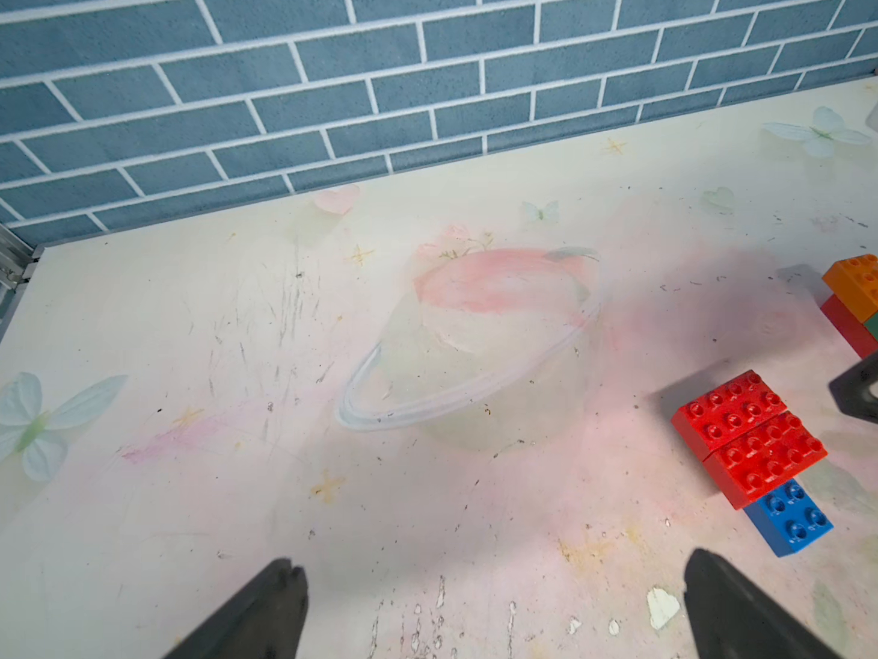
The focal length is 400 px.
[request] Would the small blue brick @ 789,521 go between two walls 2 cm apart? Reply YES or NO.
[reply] NO
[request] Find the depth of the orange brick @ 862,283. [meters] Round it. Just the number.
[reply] 0.31
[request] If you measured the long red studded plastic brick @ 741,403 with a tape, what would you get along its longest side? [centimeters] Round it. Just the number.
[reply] 6
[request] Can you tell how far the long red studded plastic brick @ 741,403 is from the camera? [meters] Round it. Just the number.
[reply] 0.27
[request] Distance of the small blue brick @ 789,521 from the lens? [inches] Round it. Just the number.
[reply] 9
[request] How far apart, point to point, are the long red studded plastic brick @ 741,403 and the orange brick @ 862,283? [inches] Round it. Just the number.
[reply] 6
